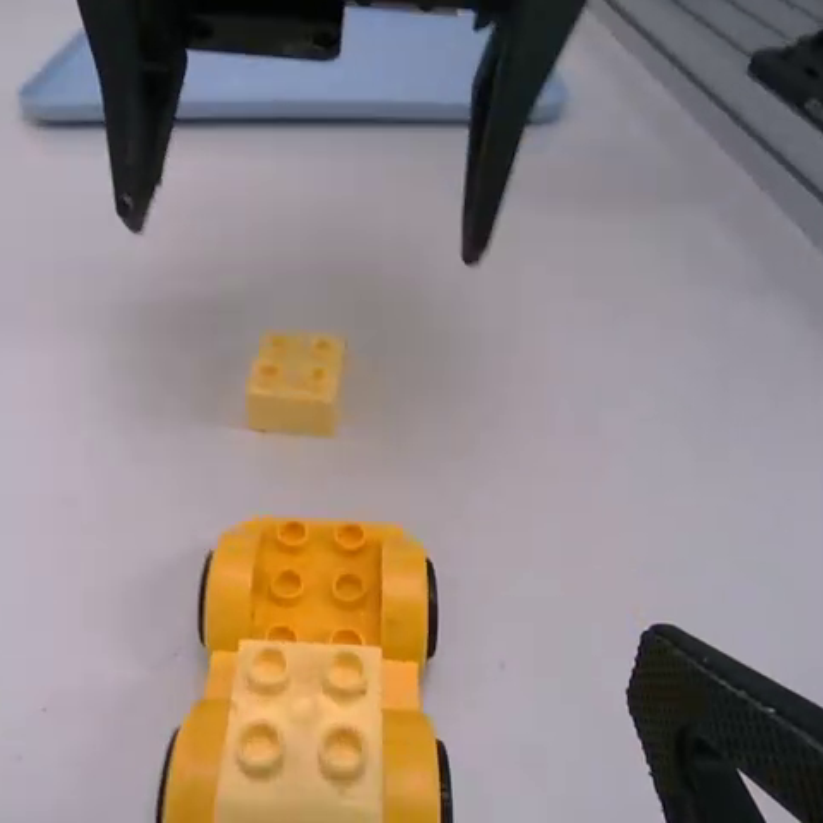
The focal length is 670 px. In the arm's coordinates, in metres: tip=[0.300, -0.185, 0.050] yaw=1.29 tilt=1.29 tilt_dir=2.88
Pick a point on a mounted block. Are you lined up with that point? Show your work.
Mounted block: at (304, 729)
Where the gripper would land if lowered vertically: (336, 782)
Gap right in the image ≈ -0.006 m
Gap up in the image ≈ 0.011 m
Image right, in the arm's axes = (cos(yaw), sin(yaw)) = (cos(1.29), sin(1.29)) = (0.277, 0.961)
Image up, in the arm's axes = (-sin(yaw), cos(yaw)) = (-0.961, 0.277)
Move = gap right × image right + gap up × image up = -0.006 × (0.277, 0.961) + 0.011 × (-0.961, 0.277) = (-0.012, -0.003) m
New position = tip + move = (0.300, -0.185) + (-0.012, -0.003) = (0.288, -0.188) m
Distance to move = √((-0.012)² + (-0.003)²) = 0.012 m
Lined up (within 0.02 m)? 0.012 < 0.02, so yes
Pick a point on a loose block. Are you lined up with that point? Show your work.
Loose block: at (295, 408)
Where the gripper would land if lowered vertically: (336, 782)
Gap right in the image ≈ -0.011 m
Gap up in the image ≈ 0.133 m
Image right, in the arm's axes = (cos(yaw), sin(yaw)) = (cos(1.29), sin(1.29)) = (0.277, 0.961)
Image up, in the arm's axes = (-sin(yaw), cos(yaw)) = (-0.961, 0.277)
Move = gap right × image right + gap up × image up = -0.011 × (0.277, 0.961) + 0.133 × (-0.961, 0.277) = (-0.131, 0.026) m
New position = tip + move = (0.300, -0.185) + (-0.131, 0.026) = (0.169, -0.159) m
Distance to move = √((-0.131)² + 0.026²) = 0.134 m
Lined up (within 0.02 m)? 0.134 ≥ 0.02, so no
